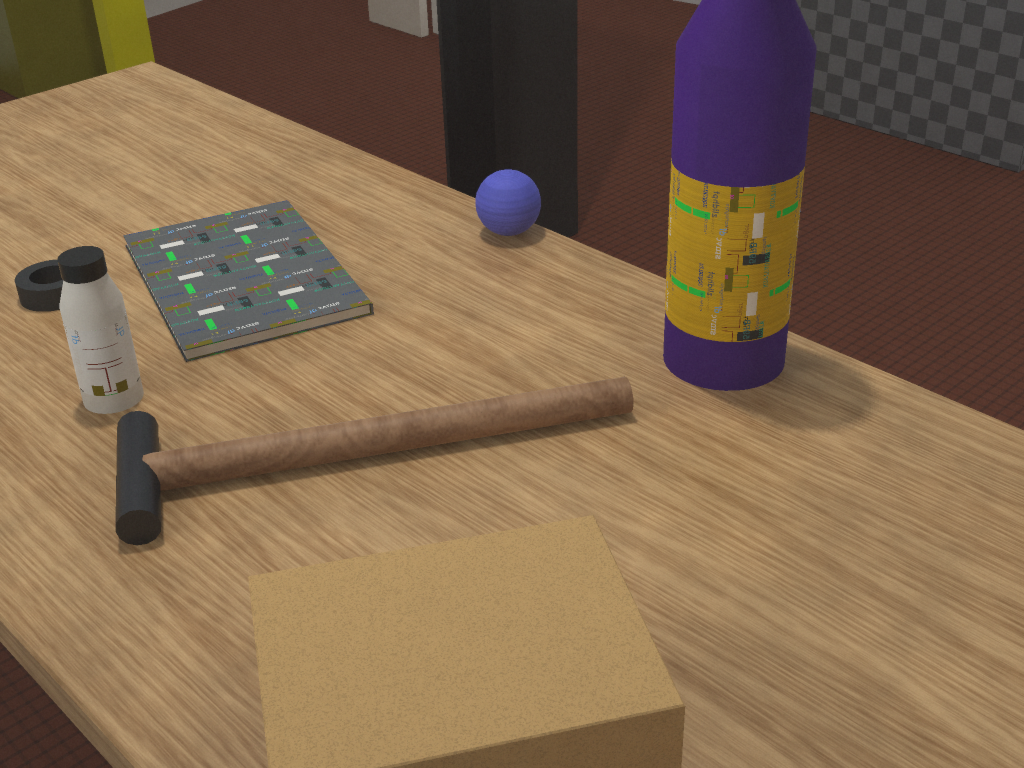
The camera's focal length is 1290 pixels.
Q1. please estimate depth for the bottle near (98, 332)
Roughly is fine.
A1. About 87 cm

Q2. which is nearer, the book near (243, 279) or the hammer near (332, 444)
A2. The hammer

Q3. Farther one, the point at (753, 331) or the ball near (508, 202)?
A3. The ball near (508, 202)

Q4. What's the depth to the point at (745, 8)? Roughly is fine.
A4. About 78 cm

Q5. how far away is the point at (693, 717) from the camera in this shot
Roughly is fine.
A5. About 65 cm

